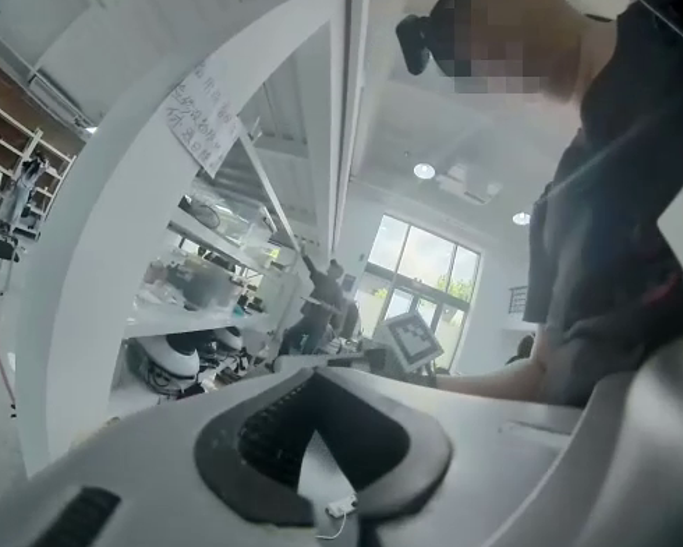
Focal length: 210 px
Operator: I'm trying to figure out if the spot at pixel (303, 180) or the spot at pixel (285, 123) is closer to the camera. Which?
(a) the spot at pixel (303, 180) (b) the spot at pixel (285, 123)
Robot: b
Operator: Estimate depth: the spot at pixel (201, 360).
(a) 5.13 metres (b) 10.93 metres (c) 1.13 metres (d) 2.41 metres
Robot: c
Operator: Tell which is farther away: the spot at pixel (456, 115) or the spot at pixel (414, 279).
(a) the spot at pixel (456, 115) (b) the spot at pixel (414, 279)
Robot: b
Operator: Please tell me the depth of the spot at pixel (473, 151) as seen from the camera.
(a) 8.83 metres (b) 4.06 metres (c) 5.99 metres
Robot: b
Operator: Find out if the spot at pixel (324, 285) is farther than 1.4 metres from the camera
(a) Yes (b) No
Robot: a
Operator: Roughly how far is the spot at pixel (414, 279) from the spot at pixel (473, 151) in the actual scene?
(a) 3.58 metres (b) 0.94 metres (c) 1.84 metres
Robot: a
